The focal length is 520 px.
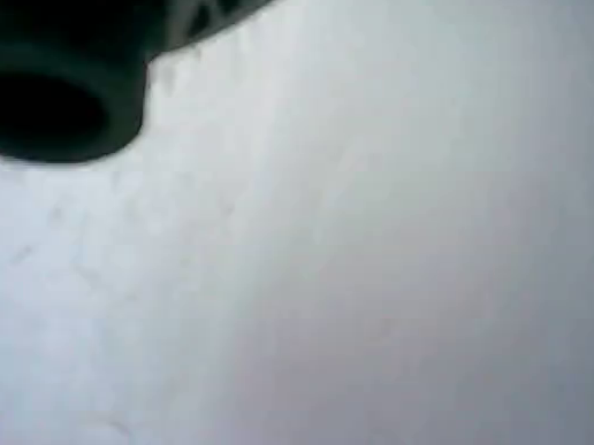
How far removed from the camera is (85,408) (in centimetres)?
23.1

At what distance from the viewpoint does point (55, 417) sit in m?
0.229

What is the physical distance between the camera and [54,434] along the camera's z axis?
0.229m

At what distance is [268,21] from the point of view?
9.44 inches

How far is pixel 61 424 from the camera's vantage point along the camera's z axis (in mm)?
229

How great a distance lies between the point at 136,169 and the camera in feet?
0.763

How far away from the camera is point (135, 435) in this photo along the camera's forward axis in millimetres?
233

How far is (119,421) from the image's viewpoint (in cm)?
23.3

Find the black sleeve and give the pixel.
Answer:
[38, 105]
